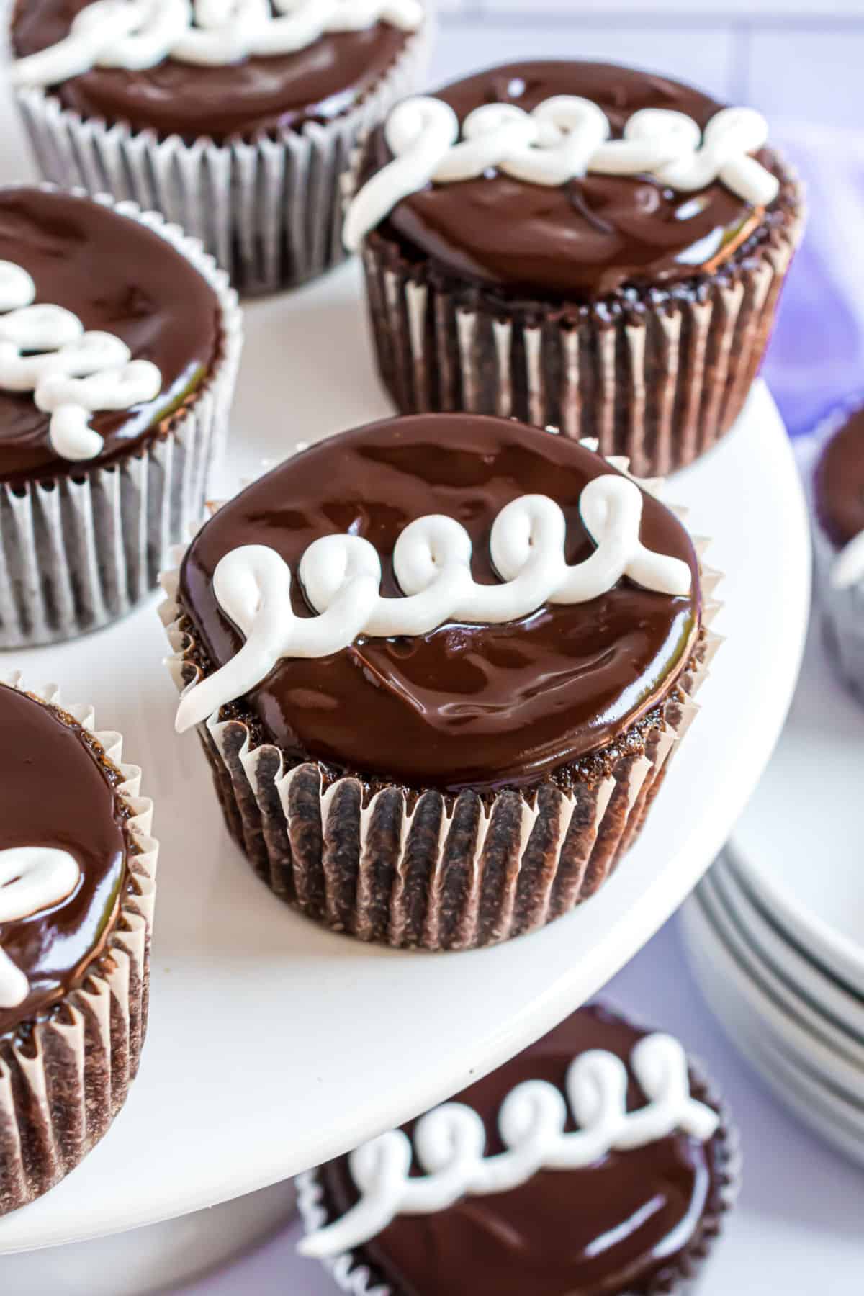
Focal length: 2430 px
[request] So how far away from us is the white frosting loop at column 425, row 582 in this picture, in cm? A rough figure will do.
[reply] Approx. 31 centimetres
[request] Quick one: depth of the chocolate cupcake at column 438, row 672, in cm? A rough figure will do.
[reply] Approx. 30 centimetres
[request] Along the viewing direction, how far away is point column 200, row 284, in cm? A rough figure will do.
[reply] Approx. 35 centimetres
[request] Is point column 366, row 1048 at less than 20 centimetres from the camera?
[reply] No
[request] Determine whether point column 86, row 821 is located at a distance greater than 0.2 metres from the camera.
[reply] Yes
